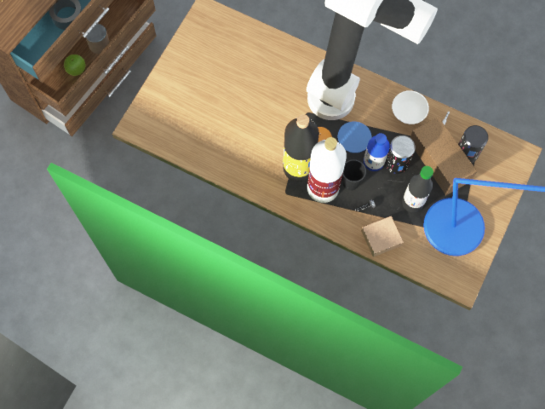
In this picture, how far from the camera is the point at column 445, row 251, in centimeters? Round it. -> 236
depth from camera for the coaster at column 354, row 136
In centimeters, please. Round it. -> 249
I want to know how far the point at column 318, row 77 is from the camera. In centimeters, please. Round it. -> 240
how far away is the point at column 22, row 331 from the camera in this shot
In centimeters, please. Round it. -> 319
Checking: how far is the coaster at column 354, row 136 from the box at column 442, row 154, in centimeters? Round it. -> 25
